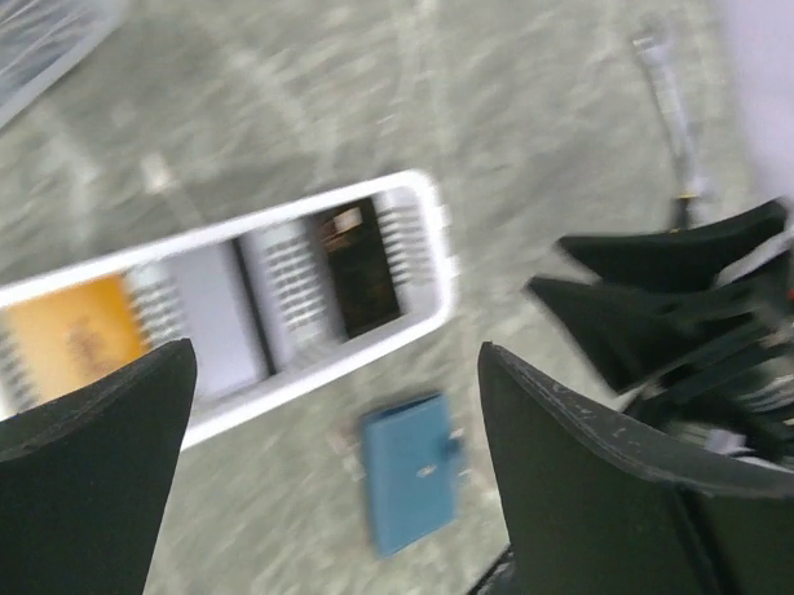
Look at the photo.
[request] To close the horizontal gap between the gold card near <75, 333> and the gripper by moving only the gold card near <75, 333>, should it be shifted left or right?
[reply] right
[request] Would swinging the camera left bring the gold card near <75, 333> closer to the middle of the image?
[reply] yes
